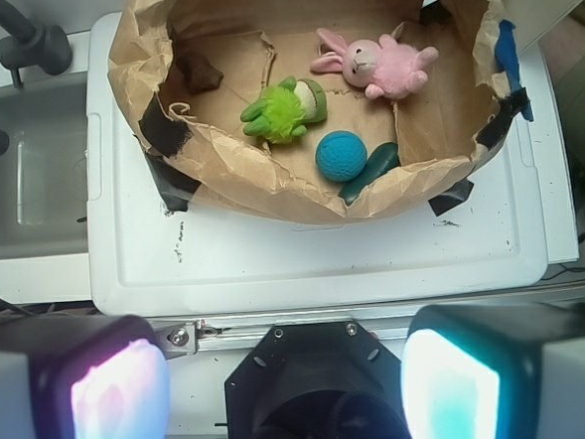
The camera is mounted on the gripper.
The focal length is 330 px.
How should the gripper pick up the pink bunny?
Gently, around its soft body

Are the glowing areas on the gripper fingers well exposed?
No, they are so bright that parts of them are washed out to white.

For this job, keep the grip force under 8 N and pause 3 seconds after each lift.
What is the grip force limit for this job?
Under 8 N

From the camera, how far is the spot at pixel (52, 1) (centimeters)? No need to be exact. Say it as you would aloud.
Twenty-nine centimetres.

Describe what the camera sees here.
An open brown paper container holds a pink plush bunny, a fuzzy green toy, a blue ball and a couple of darker items. It rests on a flat white surface with a grey basin to the left. Black gripper parts with glowing fingertips are along the bottom edge.

